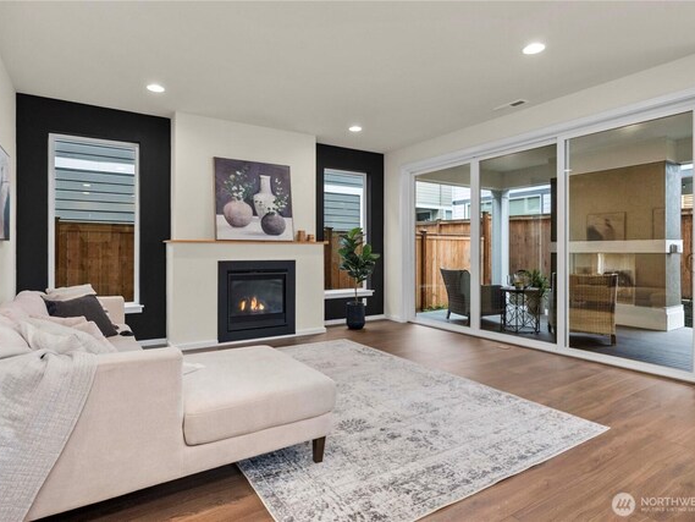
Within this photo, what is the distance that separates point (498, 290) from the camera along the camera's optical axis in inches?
207

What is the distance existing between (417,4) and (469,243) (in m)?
3.42

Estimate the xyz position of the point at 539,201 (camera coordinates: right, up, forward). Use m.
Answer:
(2.15, 0.67, 4.71)

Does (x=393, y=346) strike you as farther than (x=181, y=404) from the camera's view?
Yes

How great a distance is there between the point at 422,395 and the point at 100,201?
4.06 meters

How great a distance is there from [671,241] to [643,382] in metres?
1.24

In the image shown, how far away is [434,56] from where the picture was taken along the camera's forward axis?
3.38 m

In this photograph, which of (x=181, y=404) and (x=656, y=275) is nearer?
(x=181, y=404)

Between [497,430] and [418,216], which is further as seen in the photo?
[418,216]

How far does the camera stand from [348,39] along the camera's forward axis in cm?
308

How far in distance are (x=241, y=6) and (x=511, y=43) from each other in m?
2.01

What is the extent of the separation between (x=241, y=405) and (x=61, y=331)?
101 cm

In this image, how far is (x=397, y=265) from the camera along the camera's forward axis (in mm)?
6539

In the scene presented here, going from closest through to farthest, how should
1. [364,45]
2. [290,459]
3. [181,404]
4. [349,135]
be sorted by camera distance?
[181,404], [290,459], [364,45], [349,135]

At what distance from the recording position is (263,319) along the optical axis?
525 centimetres

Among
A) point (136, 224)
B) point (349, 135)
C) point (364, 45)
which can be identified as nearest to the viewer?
point (364, 45)

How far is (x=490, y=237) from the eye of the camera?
209 inches

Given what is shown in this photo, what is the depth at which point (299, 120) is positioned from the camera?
4.99 meters

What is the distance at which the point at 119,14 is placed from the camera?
8.83 ft

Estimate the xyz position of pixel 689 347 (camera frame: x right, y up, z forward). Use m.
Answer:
(2.88, -0.73, 3.58)

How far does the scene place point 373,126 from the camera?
5.28 meters

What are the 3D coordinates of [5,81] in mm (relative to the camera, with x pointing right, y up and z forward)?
(-2971, 1560, 3478)

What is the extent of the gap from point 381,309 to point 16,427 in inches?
225
